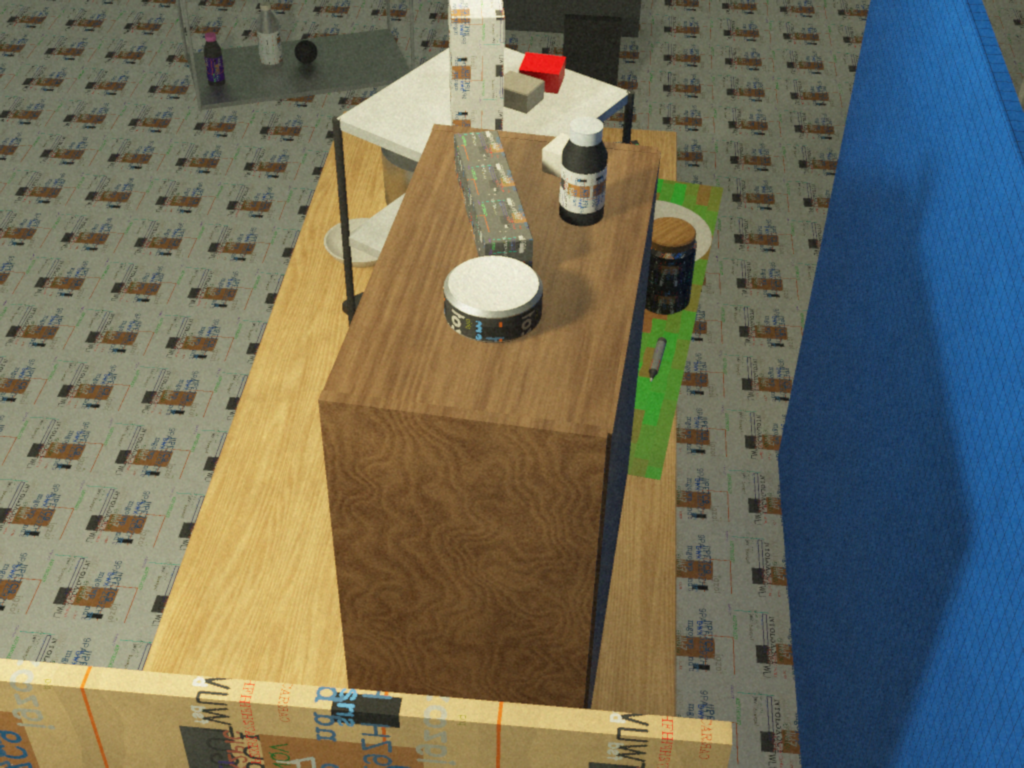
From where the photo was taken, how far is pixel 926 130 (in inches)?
66.63

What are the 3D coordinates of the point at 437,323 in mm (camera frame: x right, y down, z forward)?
(-64, -52, 1180)

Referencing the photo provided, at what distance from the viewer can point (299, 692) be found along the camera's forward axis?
104.6 centimetres

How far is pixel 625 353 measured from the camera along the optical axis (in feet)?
3.785

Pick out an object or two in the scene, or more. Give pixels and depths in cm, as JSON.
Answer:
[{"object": "jar", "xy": [671, 266], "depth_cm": 186.9}]

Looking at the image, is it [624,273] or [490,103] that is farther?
[490,103]

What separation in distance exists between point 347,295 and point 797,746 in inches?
43.63

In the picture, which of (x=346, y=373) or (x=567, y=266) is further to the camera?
(x=567, y=266)

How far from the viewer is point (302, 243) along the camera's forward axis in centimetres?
204.7

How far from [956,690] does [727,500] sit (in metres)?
1.322

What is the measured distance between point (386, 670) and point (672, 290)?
780 mm

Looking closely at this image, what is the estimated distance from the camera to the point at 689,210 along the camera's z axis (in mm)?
2092

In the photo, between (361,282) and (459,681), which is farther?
(361,282)

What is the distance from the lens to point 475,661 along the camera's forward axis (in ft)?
4.249

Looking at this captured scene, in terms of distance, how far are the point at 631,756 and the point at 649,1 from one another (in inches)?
143.18

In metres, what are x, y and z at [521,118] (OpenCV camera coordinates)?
(0.011, -0.319, 1.642)

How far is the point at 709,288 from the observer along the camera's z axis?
10.560 feet

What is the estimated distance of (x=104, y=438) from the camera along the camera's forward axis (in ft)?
9.205
